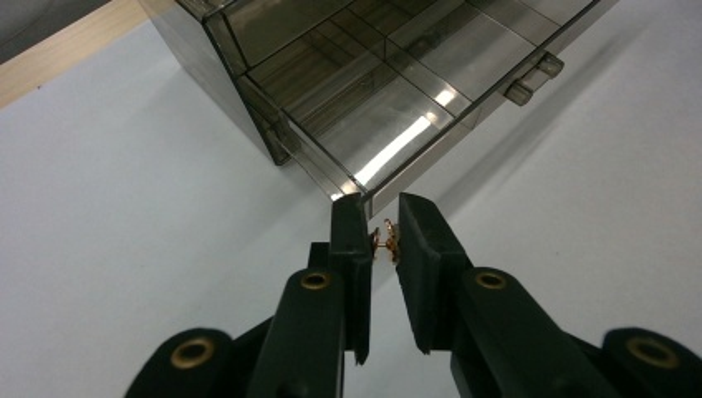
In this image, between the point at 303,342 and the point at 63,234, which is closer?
the point at 303,342

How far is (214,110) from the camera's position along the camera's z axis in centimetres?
25.5

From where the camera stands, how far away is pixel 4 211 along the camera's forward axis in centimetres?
23.3

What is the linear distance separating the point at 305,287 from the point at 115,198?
0.214 m

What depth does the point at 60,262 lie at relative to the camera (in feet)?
0.696

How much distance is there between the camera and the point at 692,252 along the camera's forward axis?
181mm

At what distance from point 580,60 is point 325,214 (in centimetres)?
20.5

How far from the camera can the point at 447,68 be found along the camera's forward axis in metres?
0.253

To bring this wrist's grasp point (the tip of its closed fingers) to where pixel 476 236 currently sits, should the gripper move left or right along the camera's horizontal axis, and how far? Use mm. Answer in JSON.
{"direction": "right", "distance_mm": 58}

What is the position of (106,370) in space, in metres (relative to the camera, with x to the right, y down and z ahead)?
(-0.125, 0.087, 0.182)

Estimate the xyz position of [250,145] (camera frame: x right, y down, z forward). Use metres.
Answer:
(-0.066, -0.036, 0.237)

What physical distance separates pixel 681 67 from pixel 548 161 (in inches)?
4.77

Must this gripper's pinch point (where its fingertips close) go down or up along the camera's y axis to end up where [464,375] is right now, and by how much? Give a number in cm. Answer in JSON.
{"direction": "down", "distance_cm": 2.7}

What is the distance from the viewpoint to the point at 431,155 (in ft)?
0.526

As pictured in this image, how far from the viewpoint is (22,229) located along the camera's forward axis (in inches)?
8.86

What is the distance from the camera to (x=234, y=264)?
201 mm

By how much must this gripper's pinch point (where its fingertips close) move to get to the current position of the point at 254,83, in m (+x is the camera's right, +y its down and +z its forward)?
(-0.055, -0.062, 0.056)

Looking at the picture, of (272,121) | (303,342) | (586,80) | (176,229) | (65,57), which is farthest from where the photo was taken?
(65,57)

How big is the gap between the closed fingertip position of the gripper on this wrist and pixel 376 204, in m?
0.043

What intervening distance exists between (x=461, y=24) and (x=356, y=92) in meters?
0.105

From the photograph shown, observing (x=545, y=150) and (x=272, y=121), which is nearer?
(x=272, y=121)

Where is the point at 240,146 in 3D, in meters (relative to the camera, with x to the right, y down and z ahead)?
(-0.073, -0.035, 0.238)

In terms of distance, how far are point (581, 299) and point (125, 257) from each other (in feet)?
0.818

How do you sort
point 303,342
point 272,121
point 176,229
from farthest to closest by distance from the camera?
point 176,229
point 272,121
point 303,342

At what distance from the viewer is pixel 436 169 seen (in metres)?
0.217

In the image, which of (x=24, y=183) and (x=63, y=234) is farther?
(x=24, y=183)

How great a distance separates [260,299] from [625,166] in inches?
8.63
